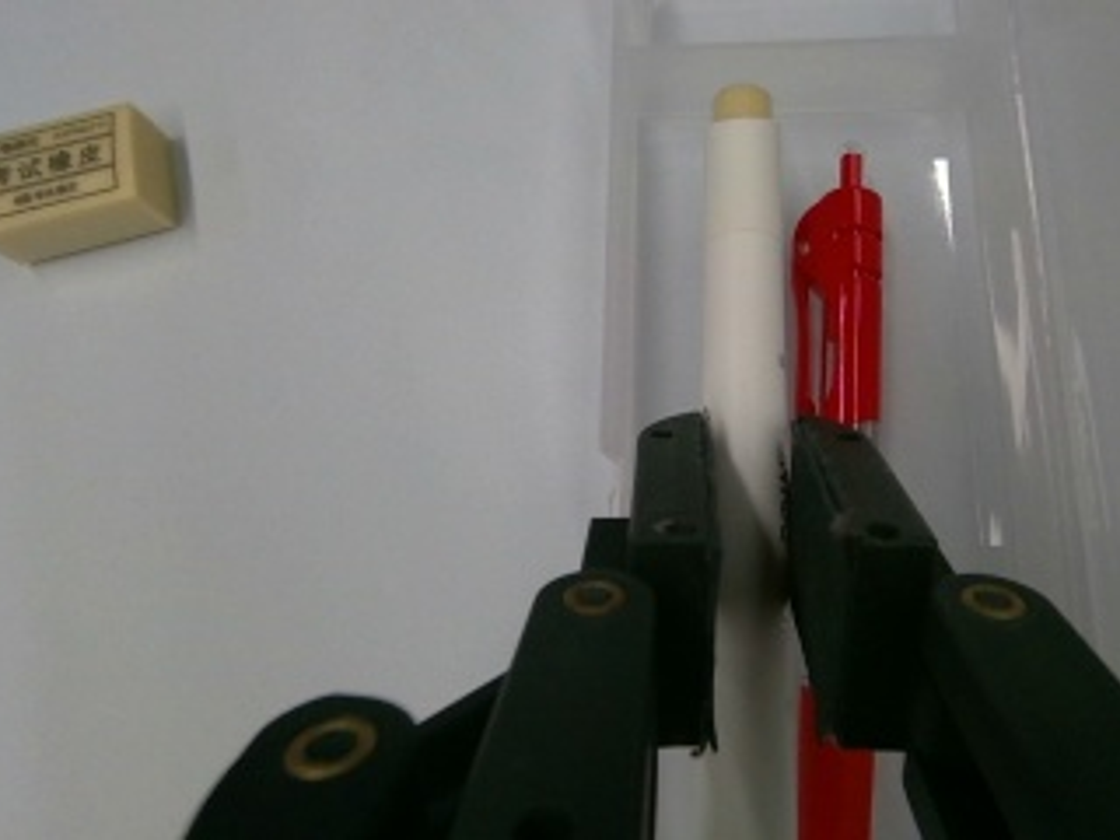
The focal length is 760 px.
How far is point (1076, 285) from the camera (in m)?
0.141
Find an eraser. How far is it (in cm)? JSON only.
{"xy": [71, 180], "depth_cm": 14.5}
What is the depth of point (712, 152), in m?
0.105
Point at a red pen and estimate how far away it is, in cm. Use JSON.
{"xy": [838, 295], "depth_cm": 13.2}
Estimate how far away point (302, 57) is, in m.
0.164
